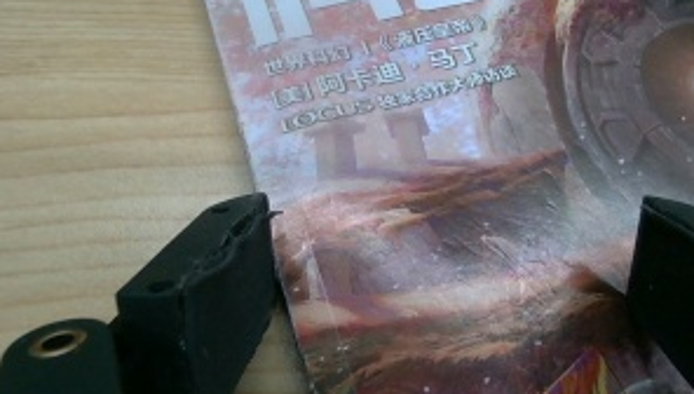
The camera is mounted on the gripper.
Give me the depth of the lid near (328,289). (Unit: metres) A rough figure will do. No lid visible.
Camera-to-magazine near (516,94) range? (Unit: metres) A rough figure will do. 0.13 m.
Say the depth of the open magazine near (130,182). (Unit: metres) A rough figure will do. Not visible.
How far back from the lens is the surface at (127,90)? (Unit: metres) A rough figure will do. 0.13 m.
